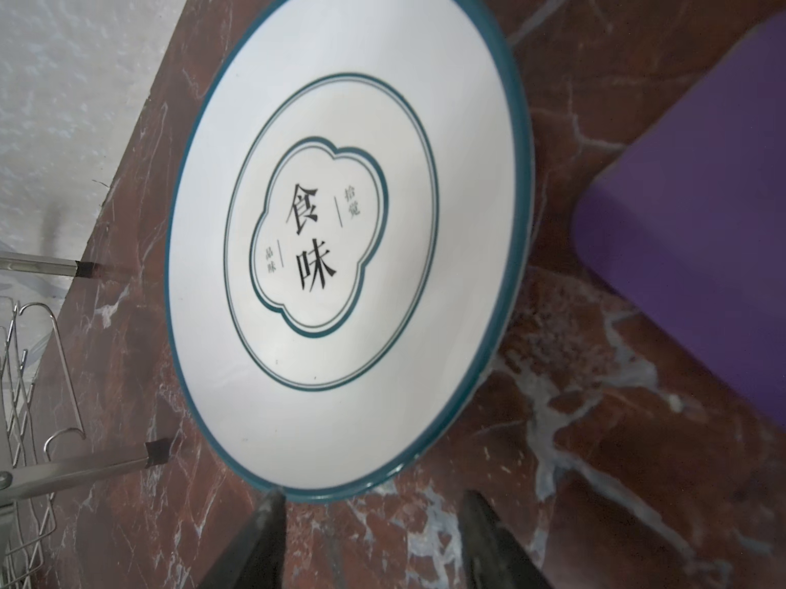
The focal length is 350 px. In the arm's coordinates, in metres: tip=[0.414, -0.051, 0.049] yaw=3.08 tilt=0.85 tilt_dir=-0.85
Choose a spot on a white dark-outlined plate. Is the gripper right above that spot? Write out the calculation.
White dark-outlined plate: pixel (352, 211)
Going straight down, the gripper lands at: (431, 467)
Gap right in the image ~ -0.031 m
Gap up in the image ~ 0.094 m
Image right, in the arm's axes = (cos(yaw), sin(yaw)) = (cos(3.08), sin(3.08)) = (-0.998, 0.062)
Image up, in the arm's axes = (-sin(yaw), cos(yaw)) = (-0.062, -0.998)
Move = gap right * image right + gap up * image up = -0.031 * (-0.998, 0.062) + 0.094 * (-0.062, -0.998) = (0.025, -0.096) m
New position = tip + move = (0.414, -0.051) + (0.025, -0.096) = (0.439, -0.147) m
Length of the move = sqrt(0.025**2 + (-0.096)**2) = 0.099 m
Lined up (within 0.02 m)? 0.099 >= 0.02, so no
